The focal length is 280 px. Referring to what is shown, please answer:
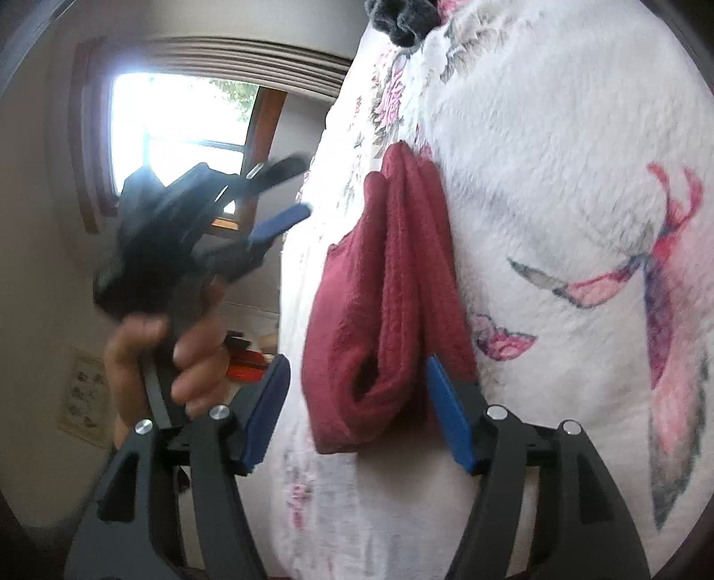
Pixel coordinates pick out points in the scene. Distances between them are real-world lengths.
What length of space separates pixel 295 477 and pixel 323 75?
5.793 ft

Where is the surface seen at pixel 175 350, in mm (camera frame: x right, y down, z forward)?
(-103, 32, 126)

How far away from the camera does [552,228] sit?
0.294 feet

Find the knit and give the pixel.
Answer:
(379, 321)

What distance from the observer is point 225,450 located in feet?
0.202

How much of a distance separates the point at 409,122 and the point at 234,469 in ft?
1.057

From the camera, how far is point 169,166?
1696 mm

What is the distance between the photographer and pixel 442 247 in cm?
15.5

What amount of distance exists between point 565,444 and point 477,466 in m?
0.028

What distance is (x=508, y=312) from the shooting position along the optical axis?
10.8cm

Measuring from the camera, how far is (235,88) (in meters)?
1.337

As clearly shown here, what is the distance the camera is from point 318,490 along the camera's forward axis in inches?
11.83

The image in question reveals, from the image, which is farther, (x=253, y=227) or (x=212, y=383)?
(x=253, y=227)

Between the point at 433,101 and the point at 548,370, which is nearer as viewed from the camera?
the point at 548,370

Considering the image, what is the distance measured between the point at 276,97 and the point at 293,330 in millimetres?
1508

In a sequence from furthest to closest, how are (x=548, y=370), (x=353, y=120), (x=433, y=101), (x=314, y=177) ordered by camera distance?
(x=314, y=177)
(x=353, y=120)
(x=433, y=101)
(x=548, y=370)

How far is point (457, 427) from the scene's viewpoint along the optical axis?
3.12 inches

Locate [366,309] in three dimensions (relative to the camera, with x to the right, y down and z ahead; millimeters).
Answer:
(4, 10, 156)
